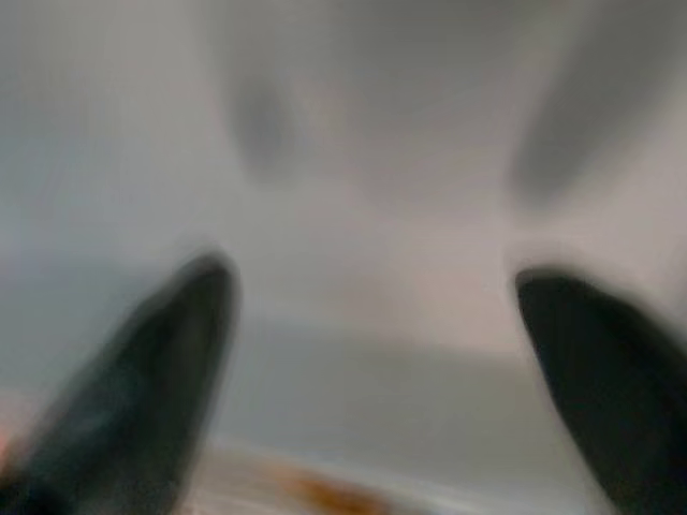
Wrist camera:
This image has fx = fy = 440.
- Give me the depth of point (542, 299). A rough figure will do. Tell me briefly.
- Maybe 9 cm.
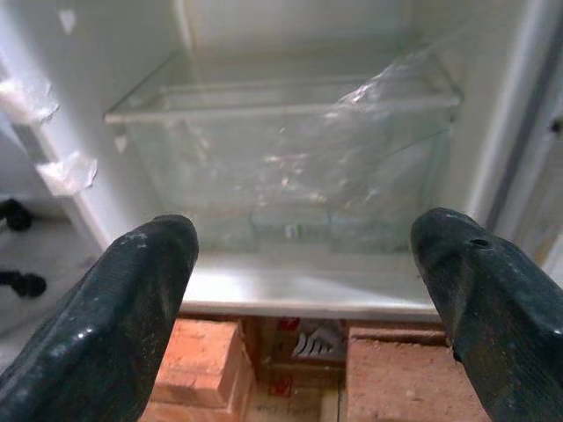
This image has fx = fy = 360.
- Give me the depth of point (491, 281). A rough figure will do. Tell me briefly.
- Maybe 7 cm.
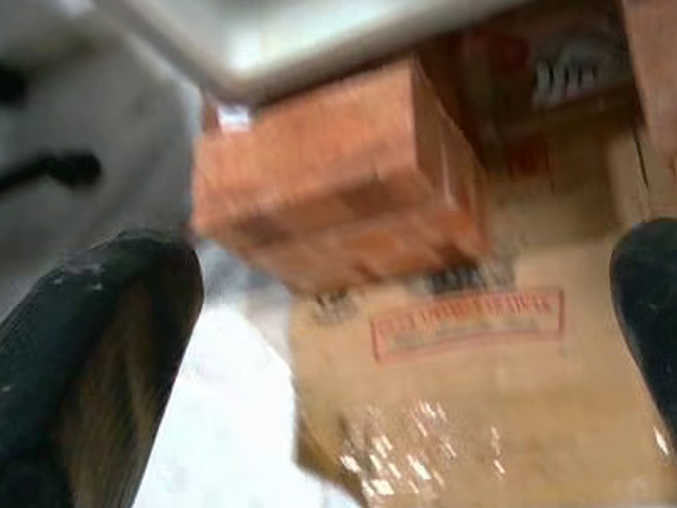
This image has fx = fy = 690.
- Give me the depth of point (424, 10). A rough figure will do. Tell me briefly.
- Maybe 47 cm.
